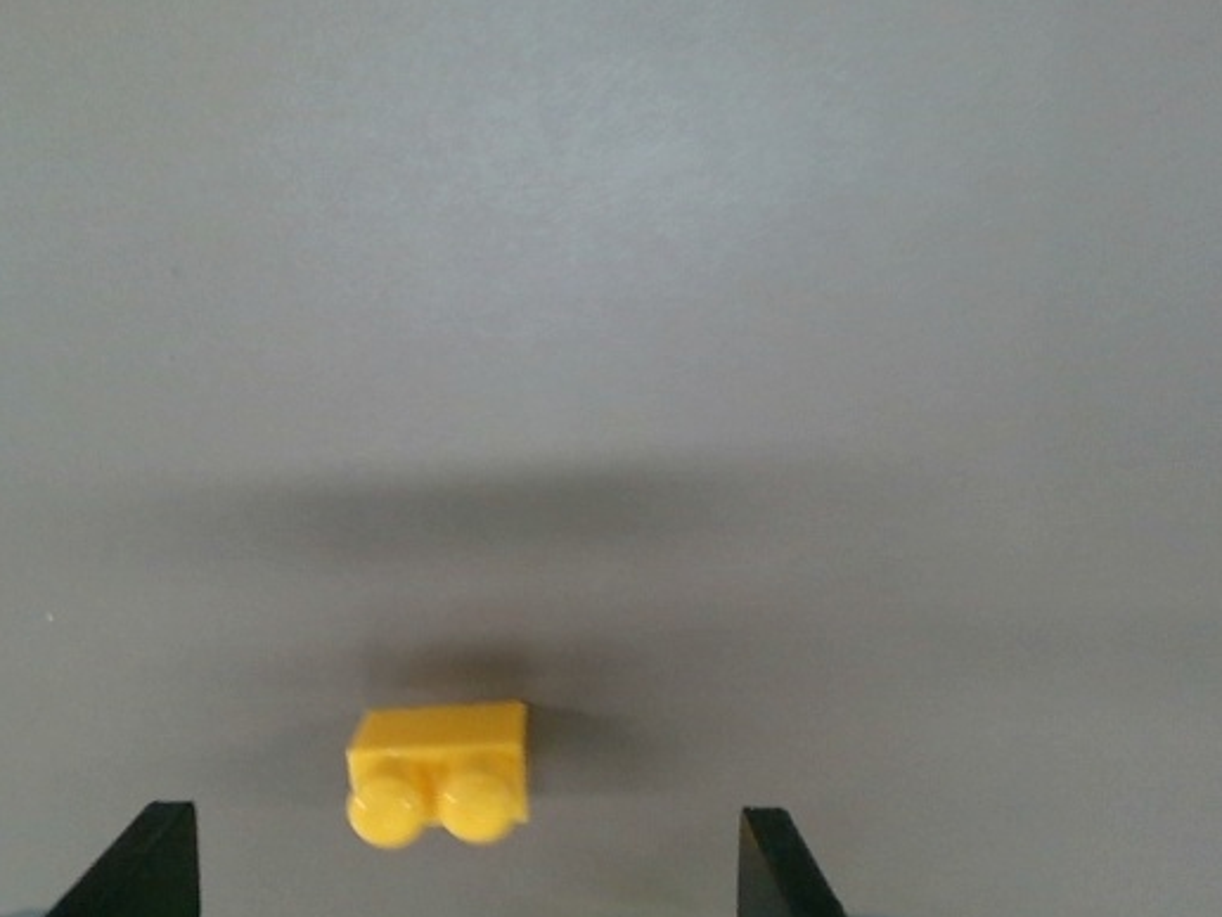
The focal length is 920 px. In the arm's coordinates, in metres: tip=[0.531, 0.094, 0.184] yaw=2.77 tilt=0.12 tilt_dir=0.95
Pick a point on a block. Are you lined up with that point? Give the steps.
Block: at (432, 766)
Spot straight below the gripper: (517, 544)
Error right in the picture ≈ -0.030 m
Error up in the picture ≈ -0.069 m
Picture right, in the arm's axes = (cos(yaw), sin(yaw)) = (cos(2.77), sin(2.77)) = (-0.932, 0.363)
Picture up, in the arm's axes = (-sin(yaw), cos(yaw)) = (-0.363, -0.932)
Move = error right * picture right + error up * picture up = -0.030 * (-0.932, 0.363) + (-0.069) * (-0.363, -0.932) = (0.053, 0.053) m
New position = tip + move = (0.531, 0.094) + (0.053, 0.053) = (0.584, 0.147) m
Distance to move = sqrt(0.053^2 + 0.053^2) = 0.075 m
Lined up (within 0.02 m)? 0.075 >= 0.02, so no
